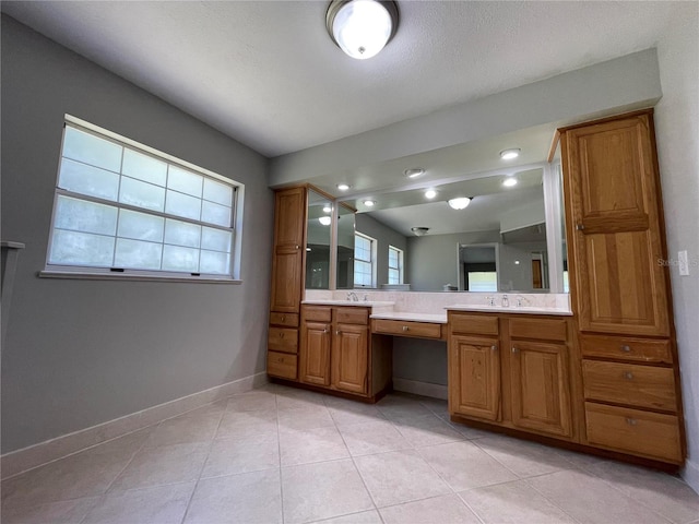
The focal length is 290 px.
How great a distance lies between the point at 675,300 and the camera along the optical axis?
169 centimetres

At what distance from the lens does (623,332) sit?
1.79 meters

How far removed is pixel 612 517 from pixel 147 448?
8.30 feet

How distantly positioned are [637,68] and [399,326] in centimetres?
232

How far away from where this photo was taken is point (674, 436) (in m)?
1.61

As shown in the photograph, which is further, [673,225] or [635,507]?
[673,225]

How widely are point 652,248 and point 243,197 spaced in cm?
326

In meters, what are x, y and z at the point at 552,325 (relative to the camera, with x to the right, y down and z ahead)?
(1.36, 0.43, 1.98)

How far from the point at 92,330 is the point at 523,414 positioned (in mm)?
2931

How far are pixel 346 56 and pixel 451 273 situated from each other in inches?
81.8

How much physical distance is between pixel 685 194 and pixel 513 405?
5.19 feet

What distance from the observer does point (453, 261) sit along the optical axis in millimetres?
2963

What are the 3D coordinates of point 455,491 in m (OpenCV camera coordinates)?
(0.54, 1.17, 1.49)

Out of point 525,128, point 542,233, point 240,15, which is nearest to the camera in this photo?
point 240,15

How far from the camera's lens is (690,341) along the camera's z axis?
1570mm

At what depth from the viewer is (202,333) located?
8.56 feet

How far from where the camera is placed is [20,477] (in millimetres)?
1557

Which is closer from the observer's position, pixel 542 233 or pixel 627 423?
pixel 627 423

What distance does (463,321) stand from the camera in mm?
2250

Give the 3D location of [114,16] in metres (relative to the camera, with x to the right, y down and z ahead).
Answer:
(-1.32, -1.37, 1.64)

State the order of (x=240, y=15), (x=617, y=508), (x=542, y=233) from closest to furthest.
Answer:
(x=617, y=508)
(x=240, y=15)
(x=542, y=233)

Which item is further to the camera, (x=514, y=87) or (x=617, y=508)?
(x=514, y=87)

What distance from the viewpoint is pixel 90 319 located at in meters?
1.91
